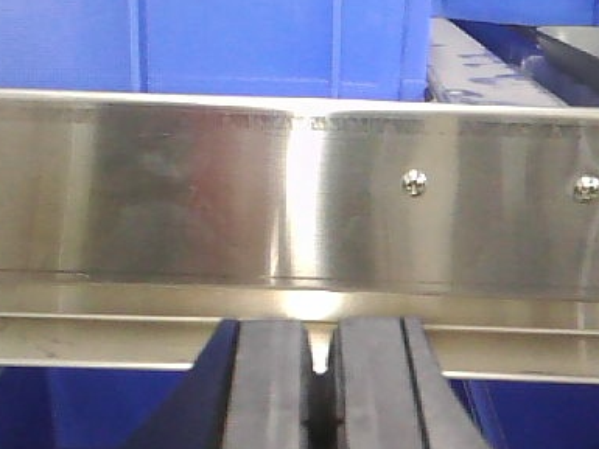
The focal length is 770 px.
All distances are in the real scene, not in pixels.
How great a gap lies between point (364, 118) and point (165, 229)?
7.8 cm

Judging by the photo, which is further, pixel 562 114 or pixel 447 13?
pixel 447 13

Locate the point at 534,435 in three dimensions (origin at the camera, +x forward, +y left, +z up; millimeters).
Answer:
(973, -287, -256)

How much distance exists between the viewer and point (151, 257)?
0.885 feet

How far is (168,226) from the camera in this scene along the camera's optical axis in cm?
26.6

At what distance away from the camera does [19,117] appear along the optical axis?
254mm

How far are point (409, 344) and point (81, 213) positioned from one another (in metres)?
0.185

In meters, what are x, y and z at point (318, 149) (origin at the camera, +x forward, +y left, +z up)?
(0.256, -0.006, 0.025)

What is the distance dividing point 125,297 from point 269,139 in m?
0.078

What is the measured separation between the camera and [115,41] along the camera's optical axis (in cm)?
27.6

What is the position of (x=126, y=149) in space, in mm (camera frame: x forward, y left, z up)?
(258, 58, 25)

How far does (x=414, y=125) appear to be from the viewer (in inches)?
9.87

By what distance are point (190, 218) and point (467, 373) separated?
111mm

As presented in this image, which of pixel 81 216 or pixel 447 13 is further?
pixel 447 13

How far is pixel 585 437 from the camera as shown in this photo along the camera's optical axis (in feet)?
3.198

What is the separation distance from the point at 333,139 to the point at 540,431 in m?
0.820

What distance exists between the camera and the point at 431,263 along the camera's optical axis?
0.267 m

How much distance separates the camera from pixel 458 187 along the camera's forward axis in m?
0.257

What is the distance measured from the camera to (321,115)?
252mm

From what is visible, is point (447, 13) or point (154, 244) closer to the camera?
point (154, 244)

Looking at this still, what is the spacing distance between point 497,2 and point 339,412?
0.512 meters
